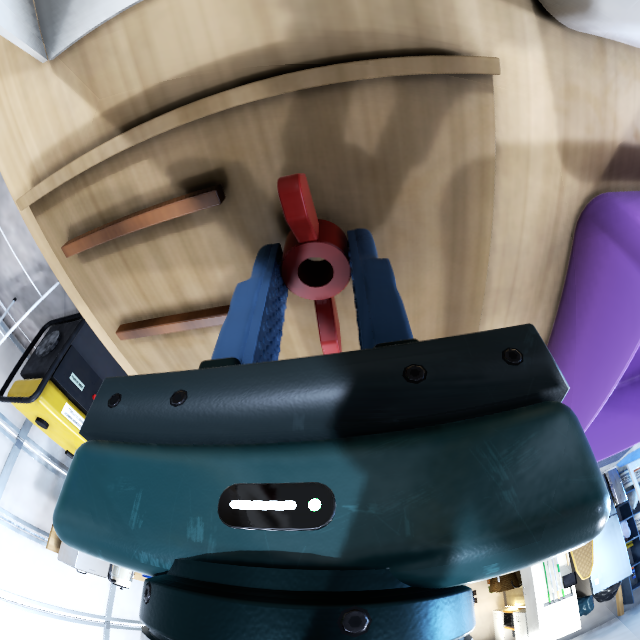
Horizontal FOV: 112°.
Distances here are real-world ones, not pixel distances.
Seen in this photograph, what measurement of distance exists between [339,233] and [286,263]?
2.7cm

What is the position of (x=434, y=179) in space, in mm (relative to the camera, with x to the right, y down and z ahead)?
(53, -65, 135)

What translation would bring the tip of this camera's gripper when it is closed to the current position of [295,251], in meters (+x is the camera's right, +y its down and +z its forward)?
(-0.009, 0.003, -0.021)

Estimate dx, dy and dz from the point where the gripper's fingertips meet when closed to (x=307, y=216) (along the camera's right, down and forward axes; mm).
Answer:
(-3, -4, -43)

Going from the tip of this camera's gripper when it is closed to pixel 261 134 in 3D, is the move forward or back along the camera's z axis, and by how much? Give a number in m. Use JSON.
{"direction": "back", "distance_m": 0.026}

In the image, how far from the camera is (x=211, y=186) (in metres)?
0.138

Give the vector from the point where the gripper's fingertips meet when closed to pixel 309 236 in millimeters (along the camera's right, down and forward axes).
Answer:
(-3, -1, -28)

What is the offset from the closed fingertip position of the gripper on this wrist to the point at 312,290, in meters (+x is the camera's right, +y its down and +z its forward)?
(-0.002, 0.018, -0.009)

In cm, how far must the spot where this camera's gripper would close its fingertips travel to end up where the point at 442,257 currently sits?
6.8

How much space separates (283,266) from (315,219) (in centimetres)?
2.3

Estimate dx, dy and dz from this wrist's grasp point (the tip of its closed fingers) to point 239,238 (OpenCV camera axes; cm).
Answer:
(-3.9, -1.1, 0.9)

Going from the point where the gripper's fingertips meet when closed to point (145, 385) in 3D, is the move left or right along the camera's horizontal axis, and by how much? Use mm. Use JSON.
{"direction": "left", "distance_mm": 42}

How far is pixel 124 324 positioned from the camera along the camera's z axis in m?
0.197

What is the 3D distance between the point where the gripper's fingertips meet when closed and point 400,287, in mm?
55

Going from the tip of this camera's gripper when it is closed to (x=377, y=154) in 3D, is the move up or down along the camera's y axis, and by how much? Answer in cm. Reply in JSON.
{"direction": "up", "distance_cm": 4.2}

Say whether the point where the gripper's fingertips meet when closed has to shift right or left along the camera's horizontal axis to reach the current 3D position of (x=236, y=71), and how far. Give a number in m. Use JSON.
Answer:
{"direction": "left", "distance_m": 0.035}

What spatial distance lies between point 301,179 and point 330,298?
57mm

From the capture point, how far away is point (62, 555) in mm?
1056

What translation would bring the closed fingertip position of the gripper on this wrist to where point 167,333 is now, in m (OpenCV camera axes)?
(-0.102, 0.040, 0.054)

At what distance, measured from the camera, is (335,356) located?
0.221 ft
